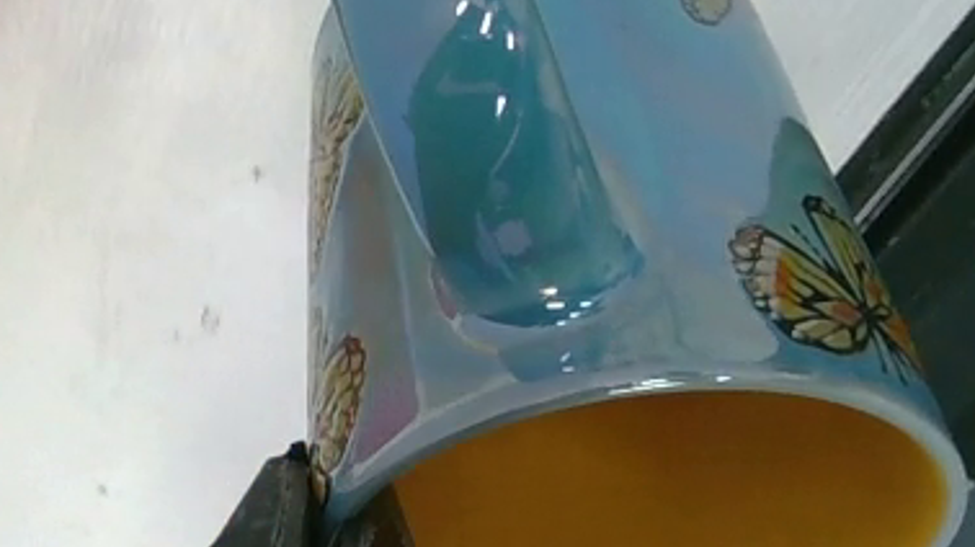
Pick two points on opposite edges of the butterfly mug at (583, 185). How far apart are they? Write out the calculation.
Physical span ≈ 6.8 cm
Edges: (310, 295), (794, 101)
Span in the image = √((794 - 310)² + (295 - 101)²) = 521 px
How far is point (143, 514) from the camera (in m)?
0.364
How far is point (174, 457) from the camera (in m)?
0.347
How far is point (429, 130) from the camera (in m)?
0.100
